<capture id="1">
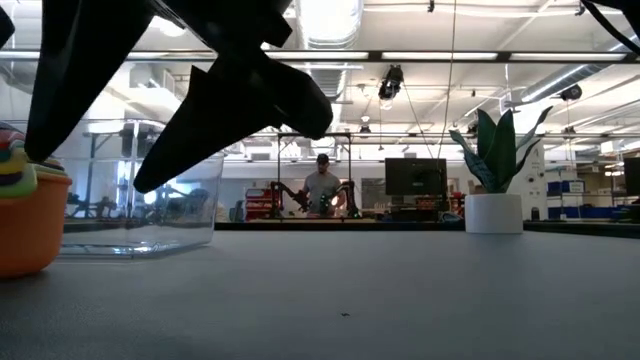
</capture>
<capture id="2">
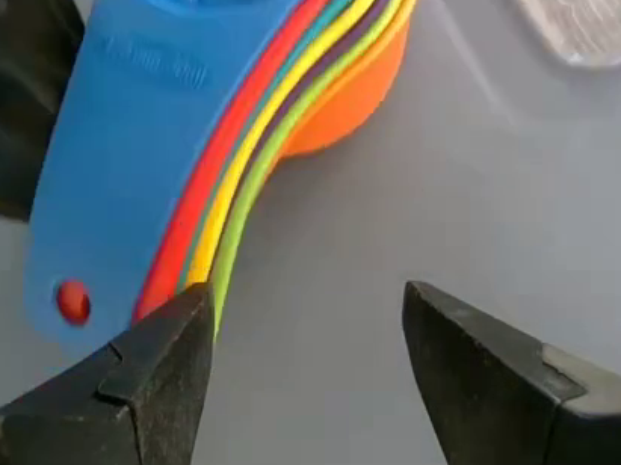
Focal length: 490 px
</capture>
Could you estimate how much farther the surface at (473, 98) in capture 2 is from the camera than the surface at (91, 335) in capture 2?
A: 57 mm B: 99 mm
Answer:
A: 57 mm
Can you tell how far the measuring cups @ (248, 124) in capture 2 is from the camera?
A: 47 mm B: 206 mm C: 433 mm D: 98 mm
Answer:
D: 98 mm
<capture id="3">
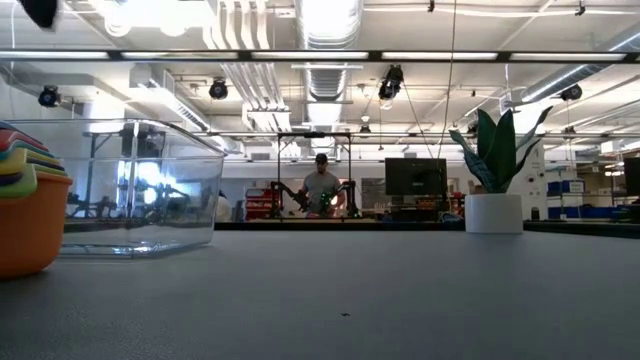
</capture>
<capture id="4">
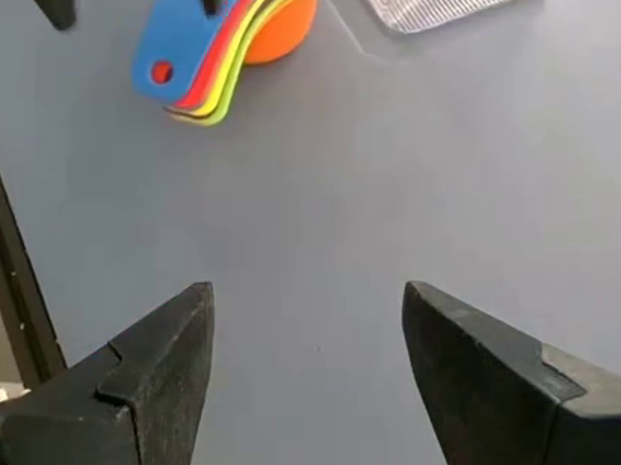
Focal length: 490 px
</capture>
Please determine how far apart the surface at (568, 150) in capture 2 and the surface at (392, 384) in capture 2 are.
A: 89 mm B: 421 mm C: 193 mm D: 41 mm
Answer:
A: 89 mm
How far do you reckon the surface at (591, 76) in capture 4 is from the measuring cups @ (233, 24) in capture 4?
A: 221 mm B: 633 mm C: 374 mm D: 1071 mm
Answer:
A: 221 mm
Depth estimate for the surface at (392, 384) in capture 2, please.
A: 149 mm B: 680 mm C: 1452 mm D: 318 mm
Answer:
A: 149 mm
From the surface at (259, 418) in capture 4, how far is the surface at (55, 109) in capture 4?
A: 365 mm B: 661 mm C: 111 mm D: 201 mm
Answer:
D: 201 mm
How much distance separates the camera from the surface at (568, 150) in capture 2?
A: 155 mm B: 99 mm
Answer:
A: 155 mm
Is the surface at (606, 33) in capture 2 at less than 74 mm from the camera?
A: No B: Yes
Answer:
A: No
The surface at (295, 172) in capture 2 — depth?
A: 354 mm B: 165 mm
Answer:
B: 165 mm
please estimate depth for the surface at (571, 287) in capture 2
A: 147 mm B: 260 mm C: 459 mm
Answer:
A: 147 mm
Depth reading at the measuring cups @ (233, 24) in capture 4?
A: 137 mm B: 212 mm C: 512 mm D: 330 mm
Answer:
B: 212 mm
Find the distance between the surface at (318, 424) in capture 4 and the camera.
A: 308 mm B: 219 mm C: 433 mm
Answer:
B: 219 mm
